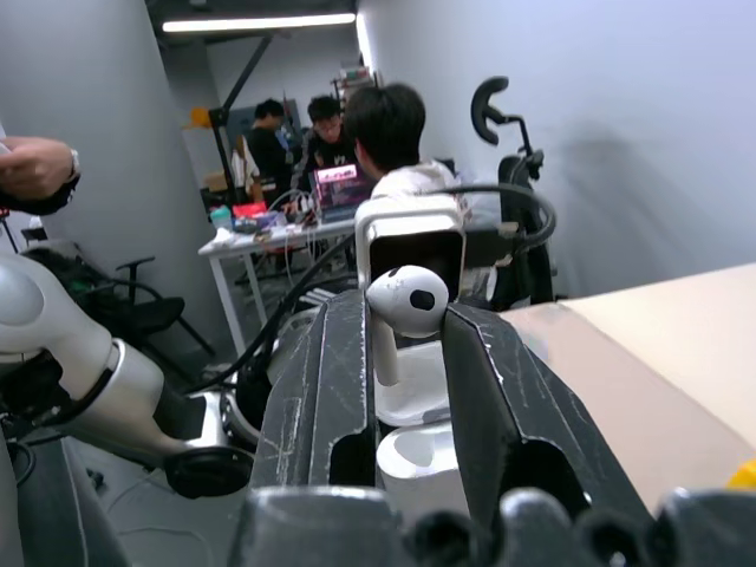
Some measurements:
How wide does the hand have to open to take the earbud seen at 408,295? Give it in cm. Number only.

1.6

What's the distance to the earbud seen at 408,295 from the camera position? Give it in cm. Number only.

9.7

